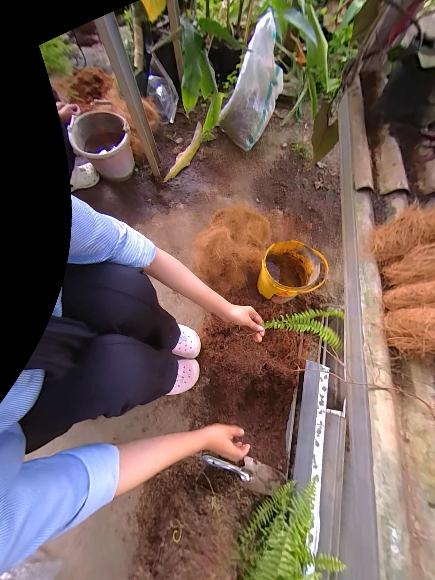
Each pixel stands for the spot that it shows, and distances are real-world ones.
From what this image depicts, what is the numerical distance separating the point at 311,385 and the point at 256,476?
305 mm

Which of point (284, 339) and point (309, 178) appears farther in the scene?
point (309, 178)

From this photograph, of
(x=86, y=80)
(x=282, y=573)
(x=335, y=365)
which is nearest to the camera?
(x=282, y=573)

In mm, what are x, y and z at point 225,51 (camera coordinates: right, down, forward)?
(41, -1264, 1016)

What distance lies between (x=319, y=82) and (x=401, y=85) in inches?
38.63

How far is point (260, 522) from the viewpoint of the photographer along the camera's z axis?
52.8cm

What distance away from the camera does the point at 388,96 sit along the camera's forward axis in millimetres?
513

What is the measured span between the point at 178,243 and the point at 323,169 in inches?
35.09

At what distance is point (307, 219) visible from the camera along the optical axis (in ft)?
3.055

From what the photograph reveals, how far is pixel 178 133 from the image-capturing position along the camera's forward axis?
1.170 metres

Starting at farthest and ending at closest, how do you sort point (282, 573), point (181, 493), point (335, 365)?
point (335, 365), point (181, 493), point (282, 573)

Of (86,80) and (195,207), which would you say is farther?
(86,80)

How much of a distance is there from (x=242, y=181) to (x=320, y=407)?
3.463 feet

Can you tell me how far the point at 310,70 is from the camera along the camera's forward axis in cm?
111.6

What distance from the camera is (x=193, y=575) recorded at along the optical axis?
431mm

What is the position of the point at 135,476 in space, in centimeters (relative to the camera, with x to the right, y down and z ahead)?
(-15.1, 34.1, 35.2)

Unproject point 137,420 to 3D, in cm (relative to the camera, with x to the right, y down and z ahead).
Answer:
(-28.6, 46.3, 68.2)

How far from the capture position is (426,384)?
1.000 ft

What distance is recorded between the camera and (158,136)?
3.839 ft

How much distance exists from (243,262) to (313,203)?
581 millimetres

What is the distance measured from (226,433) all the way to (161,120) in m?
1.653

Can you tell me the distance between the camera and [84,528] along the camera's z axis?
2.006ft

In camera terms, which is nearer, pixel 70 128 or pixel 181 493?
pixel 181 493
